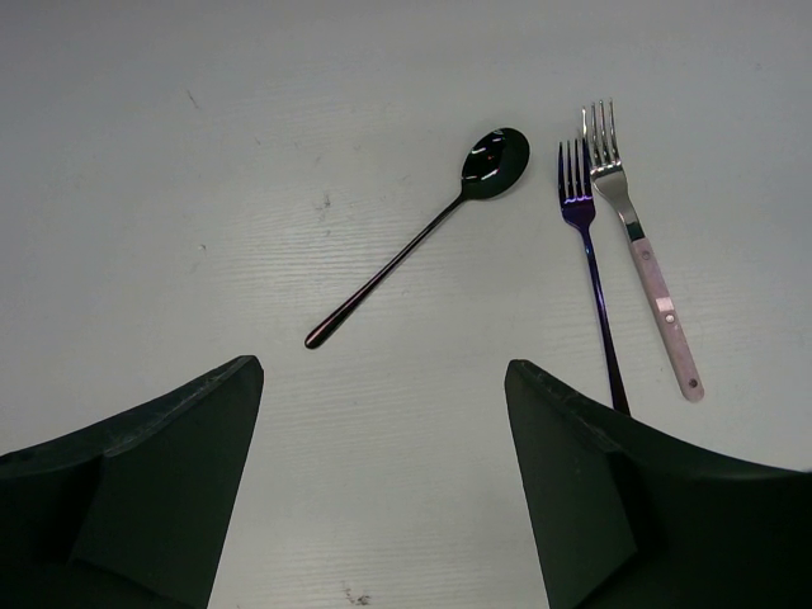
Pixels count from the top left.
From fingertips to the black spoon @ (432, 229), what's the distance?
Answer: 218 mm
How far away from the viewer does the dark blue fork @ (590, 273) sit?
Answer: 346 mm
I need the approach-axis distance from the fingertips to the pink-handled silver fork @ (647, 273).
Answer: 154 mm
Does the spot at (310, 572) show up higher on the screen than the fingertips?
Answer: no
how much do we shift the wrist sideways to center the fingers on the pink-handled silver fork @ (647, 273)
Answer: 173 mm to the right
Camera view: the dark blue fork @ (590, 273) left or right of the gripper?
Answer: right
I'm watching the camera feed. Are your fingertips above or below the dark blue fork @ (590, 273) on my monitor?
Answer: below
